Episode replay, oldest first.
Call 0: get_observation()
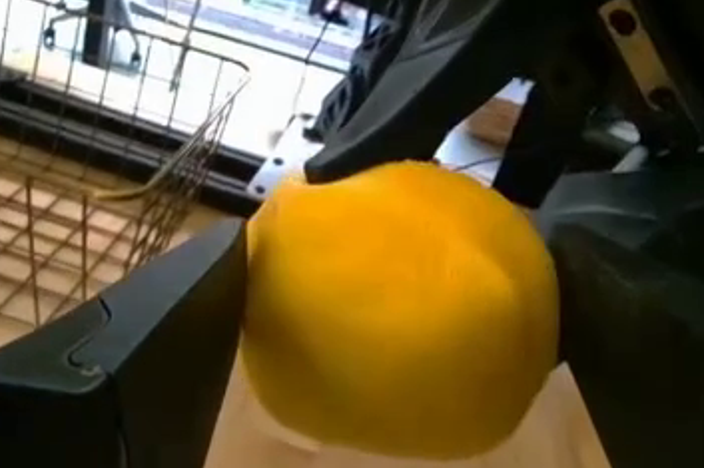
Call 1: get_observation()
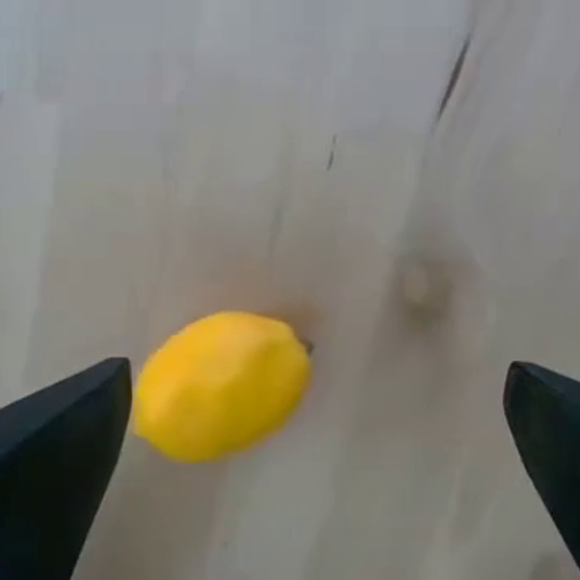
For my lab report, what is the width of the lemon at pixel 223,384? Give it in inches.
approx. 2.5 in

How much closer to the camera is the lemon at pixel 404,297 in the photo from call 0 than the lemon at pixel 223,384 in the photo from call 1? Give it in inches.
3.5 in

